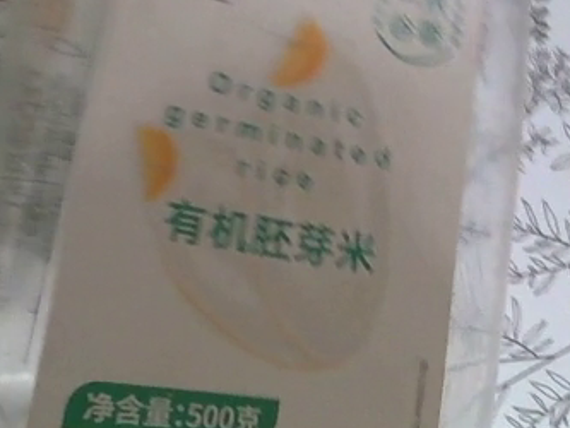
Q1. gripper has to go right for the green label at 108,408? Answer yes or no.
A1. no

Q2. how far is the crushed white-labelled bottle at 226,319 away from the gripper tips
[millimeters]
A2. 12 millimeters

